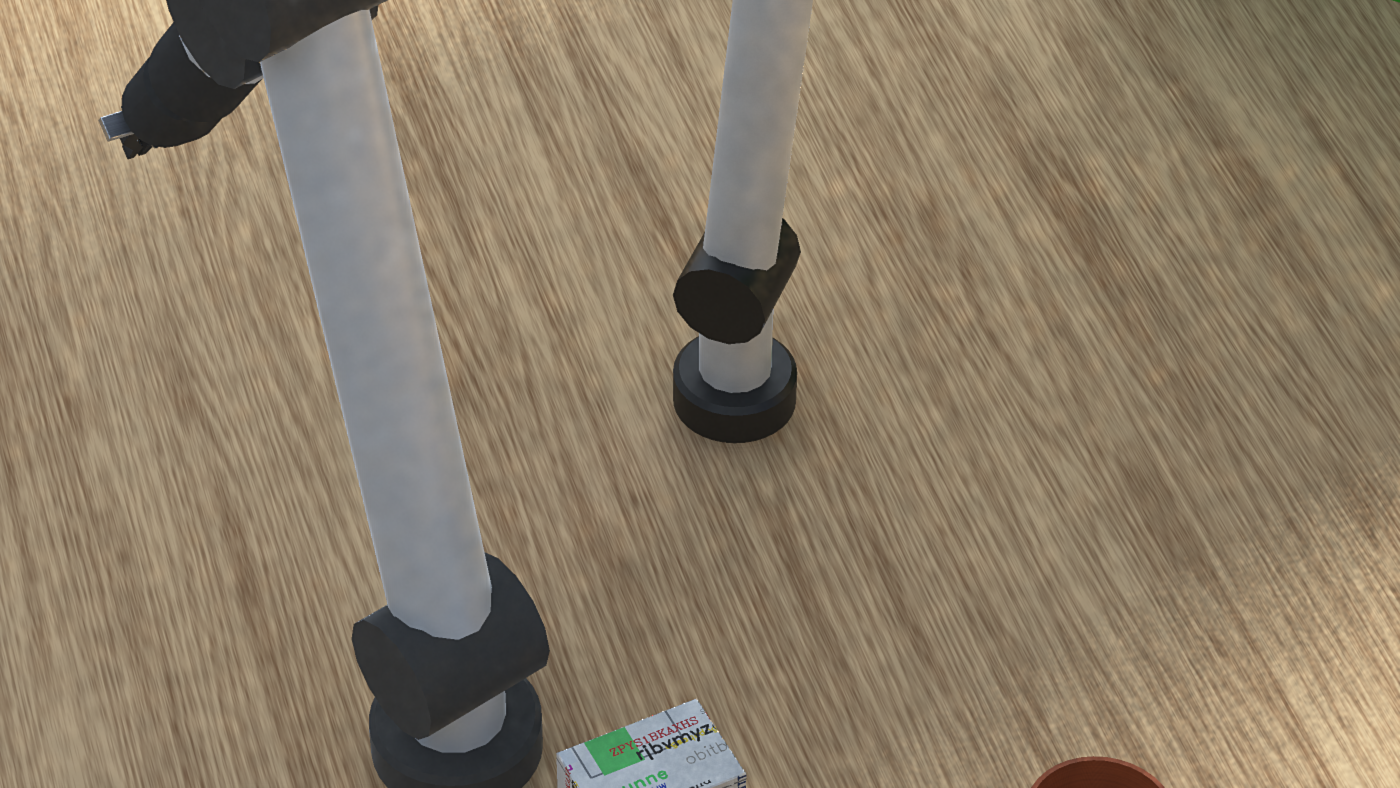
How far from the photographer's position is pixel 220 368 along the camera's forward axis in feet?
7.90

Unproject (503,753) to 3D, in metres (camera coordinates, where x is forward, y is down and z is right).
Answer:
(2.122, 0.221, -0.121)

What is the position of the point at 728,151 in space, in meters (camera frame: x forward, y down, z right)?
(2.195, -0.154, 0.018)

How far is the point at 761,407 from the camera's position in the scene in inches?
92.03

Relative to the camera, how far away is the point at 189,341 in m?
2.42

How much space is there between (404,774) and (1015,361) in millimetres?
565

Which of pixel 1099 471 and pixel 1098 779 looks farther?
pixel 1099 471

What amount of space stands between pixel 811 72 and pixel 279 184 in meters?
0.42

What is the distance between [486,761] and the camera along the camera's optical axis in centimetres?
211.8

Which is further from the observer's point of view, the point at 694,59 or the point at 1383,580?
the point at 694,59

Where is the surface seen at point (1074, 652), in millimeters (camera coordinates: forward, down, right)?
(2229, 167, 242)

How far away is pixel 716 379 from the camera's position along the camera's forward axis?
2.34 meters

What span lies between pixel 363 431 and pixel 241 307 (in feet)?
1.65

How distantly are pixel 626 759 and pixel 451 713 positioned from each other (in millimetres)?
157

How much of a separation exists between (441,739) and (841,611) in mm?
295

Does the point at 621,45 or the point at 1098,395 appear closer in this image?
the point at 1098,395

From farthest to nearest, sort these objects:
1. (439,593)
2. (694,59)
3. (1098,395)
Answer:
(694,59)
(1098,395)
(439,593)

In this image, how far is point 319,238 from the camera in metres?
1.90

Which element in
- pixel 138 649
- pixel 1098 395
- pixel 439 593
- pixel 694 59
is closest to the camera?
pixel 439 593

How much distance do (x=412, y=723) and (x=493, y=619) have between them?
0.08 m

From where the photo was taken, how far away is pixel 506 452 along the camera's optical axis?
92.58 inches

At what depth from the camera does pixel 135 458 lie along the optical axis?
2345 mm

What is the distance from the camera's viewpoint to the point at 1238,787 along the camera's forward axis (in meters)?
2.15
